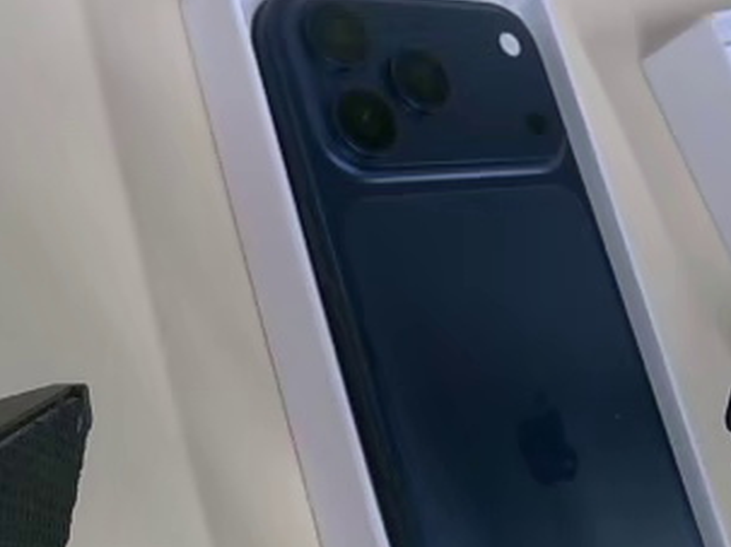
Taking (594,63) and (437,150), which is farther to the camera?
(594,63)

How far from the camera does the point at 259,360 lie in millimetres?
177

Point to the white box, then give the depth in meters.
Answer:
(271, 259), 0.176 meters

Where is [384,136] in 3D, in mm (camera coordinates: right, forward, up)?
(4, 189, 27)

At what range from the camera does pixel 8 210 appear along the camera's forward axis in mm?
161

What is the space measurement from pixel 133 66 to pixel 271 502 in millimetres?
87

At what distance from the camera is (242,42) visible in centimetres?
18.0

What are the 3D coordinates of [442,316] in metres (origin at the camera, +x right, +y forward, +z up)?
(0.014, 0.182, -0.008)

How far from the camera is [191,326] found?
6.76 inches

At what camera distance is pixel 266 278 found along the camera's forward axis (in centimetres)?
17.8

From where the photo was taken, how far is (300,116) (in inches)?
7.06

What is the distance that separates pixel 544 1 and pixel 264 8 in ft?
0.256

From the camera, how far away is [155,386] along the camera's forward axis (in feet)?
0.537

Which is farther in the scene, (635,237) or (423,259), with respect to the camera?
(635,237)

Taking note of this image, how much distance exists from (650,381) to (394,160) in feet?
0.254

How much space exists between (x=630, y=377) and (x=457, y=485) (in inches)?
2.30

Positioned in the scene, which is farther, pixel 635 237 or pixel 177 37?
pixel 635 237

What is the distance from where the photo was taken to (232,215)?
0.185 meters
